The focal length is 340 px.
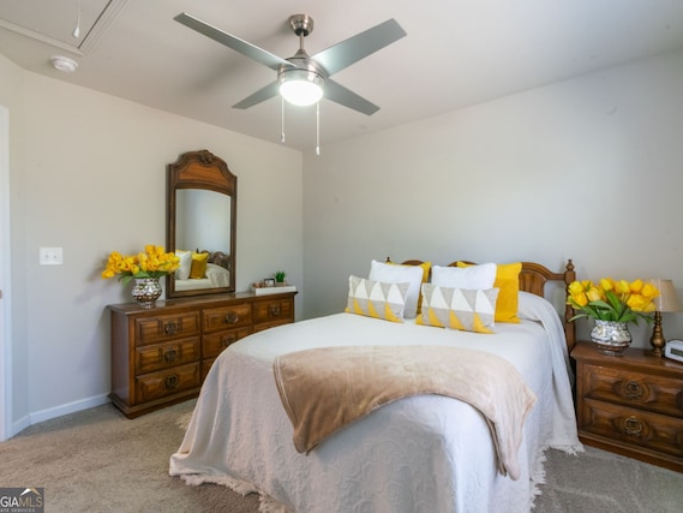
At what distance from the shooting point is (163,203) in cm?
317

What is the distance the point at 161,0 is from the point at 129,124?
4.96 ft

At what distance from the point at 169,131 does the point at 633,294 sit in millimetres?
3789

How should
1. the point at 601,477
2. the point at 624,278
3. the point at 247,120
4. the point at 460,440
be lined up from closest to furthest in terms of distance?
the point at 460,440 → the point at 601,477 → the point at 624,278 → the point at 247,120

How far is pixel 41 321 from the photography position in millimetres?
2563

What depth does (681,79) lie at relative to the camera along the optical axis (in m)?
2.09

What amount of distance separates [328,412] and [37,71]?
3.06 meters

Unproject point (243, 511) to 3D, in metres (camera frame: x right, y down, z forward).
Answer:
(-0.46, 1.19, 1.62)

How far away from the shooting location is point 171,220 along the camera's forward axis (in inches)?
125

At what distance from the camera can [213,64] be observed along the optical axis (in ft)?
7.67

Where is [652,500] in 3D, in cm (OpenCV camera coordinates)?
(150, 118, 161)

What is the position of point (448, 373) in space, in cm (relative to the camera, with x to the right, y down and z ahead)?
(42, 46, 133)

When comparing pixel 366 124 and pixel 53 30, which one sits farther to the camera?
pixel 366 124

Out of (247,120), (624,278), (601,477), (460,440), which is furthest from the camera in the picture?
(247,120)

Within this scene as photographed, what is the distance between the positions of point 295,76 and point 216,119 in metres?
1.92

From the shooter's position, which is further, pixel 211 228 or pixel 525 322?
pixel 211 228

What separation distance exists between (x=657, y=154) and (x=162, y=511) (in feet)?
11.4

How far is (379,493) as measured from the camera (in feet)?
4.00

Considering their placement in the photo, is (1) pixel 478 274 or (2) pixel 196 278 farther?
(2) pixel 196 278

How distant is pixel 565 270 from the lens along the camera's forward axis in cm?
243

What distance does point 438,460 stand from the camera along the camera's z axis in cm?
108

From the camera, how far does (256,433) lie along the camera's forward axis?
168 centimetres

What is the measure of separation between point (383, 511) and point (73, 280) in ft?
9.08
